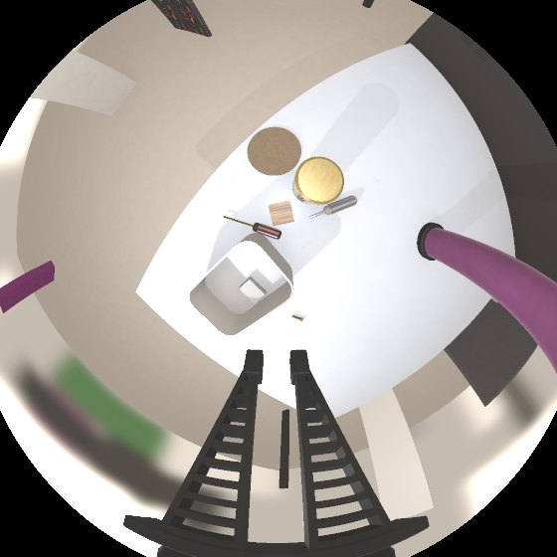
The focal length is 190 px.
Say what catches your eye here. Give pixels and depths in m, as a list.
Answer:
- screwdriver (262, 229): 0.349 m
- coaster (274, 151): 0.305 m
- cube (280, 213): 0.318 m
- bin (231, 275): 0.404 m
- can (317, 181): 0.221 m
- block (252, 290): 0.395 m

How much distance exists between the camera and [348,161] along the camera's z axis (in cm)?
30.7

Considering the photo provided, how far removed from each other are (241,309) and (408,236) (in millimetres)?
421

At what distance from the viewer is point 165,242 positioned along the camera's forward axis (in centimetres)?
38.3

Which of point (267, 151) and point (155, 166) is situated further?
point (155, 166)

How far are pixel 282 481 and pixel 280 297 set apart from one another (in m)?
1.974

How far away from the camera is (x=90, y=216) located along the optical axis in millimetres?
1102

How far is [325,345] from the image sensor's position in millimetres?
472

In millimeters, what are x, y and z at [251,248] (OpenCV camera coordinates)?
(-55, -61, 380)

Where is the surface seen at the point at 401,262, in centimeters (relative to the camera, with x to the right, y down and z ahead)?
(28.2, -3.8, 37.8)

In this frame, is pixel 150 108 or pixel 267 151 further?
pixel 150 108

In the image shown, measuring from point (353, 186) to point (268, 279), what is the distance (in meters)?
0.261

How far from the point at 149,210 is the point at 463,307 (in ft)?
5.839

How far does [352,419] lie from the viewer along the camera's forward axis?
2012mm

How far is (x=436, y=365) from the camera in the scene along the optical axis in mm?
1613

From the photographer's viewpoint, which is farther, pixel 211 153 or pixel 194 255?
pixel 211 153

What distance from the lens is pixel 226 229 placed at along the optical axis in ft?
1.212

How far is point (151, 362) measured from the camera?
1.721 metres
